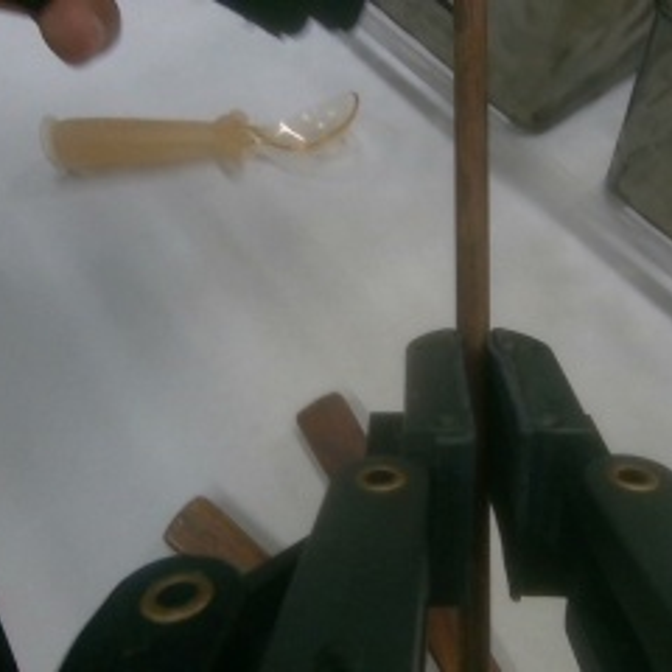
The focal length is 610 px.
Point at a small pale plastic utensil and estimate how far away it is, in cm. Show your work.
Position in the image: (91, 144)
Edge pixels: (47, 150), (348, 123)
Size in pixels = √((348 - 47)² + (150 - 123)²) = 302 px
Real size ≈ 12.1 cm
Distance = focal length · real size / size in pixels = 610 · 12.1 / 302 = 24.4 cm
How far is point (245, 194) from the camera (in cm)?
24.3
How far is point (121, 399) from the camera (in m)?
0.204
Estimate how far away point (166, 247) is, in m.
0.232
